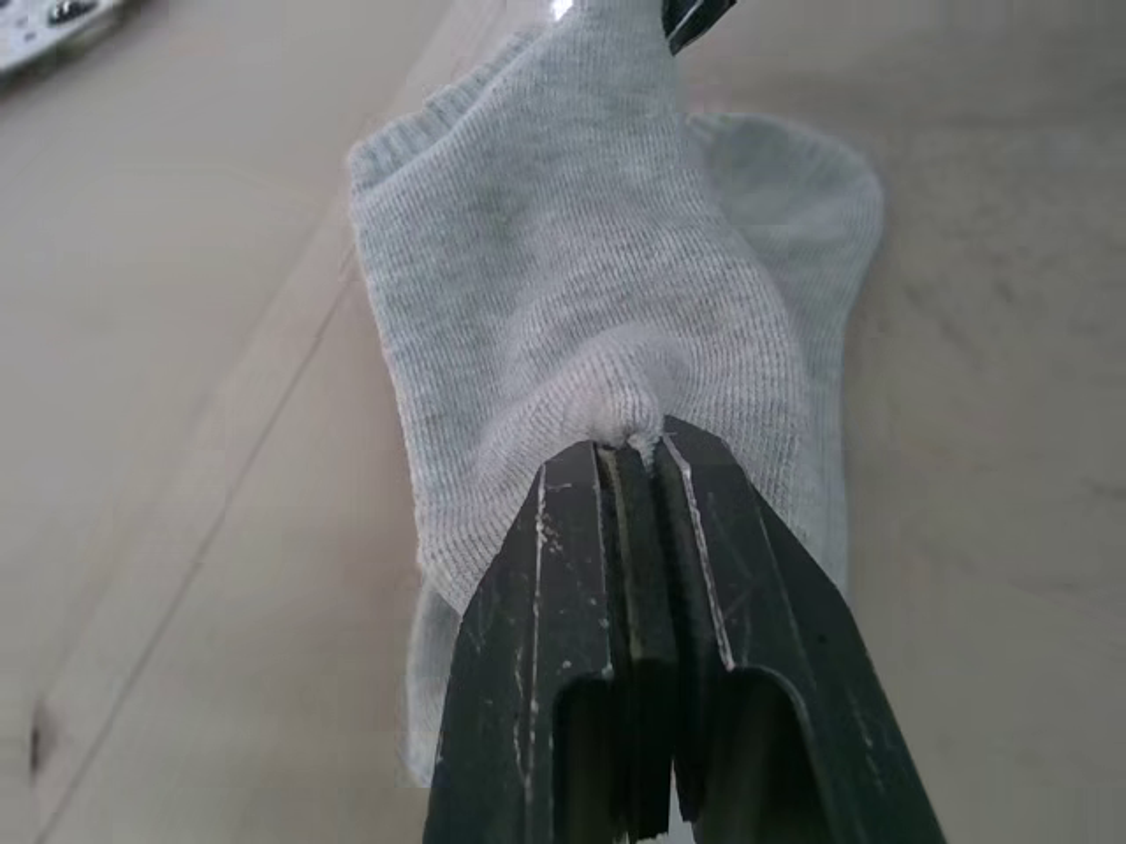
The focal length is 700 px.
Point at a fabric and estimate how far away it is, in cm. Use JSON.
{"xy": [595, 262], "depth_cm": 13.5}
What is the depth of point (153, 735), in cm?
14.1
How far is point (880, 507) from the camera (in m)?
0.135
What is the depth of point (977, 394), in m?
0.145
